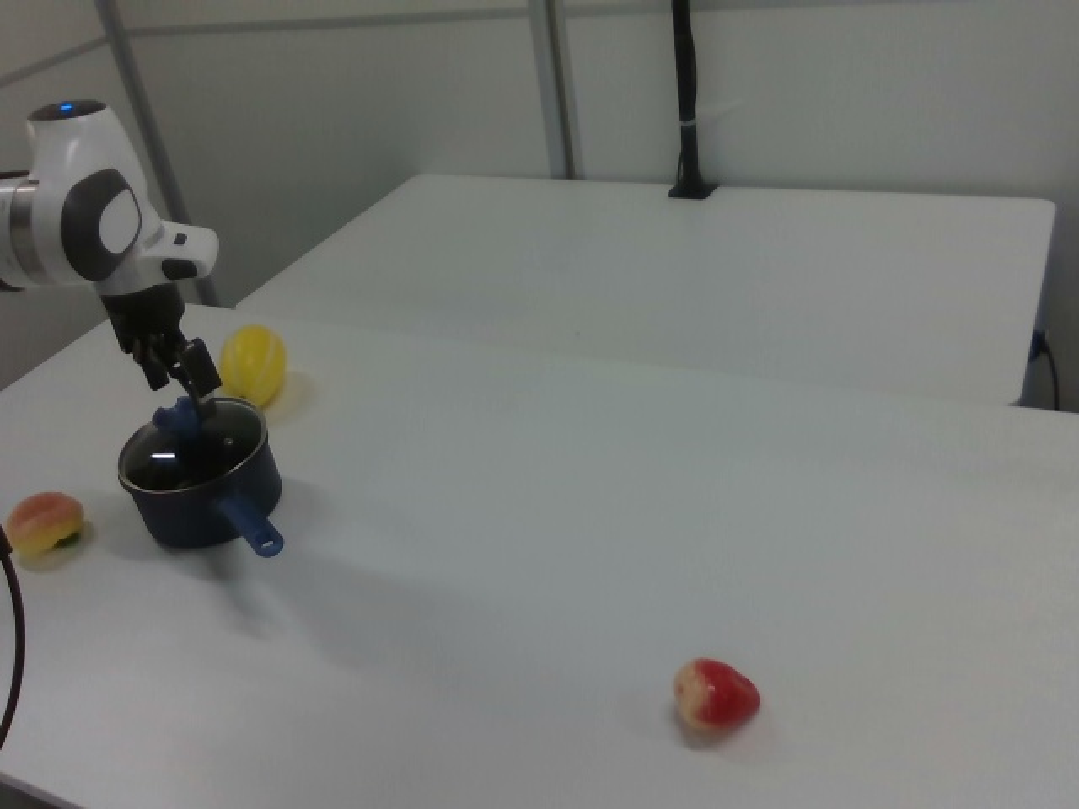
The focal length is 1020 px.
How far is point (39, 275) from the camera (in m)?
0.893
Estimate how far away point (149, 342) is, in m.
1.094
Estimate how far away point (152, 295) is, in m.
1.032
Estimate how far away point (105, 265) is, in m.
0.907
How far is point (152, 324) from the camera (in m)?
1.048
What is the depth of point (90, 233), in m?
0.881
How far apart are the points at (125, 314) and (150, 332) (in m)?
0.031
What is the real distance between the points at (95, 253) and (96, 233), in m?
0.018
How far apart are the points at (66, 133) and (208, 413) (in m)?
0.333
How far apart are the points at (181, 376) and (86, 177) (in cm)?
25.4
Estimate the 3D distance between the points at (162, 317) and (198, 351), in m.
0.048
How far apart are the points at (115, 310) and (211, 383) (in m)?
0.120
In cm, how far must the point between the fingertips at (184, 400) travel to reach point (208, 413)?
5.6
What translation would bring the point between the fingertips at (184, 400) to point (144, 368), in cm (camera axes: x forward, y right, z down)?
-0.4, -4.4, -3.6
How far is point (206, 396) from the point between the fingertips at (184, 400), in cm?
6.0
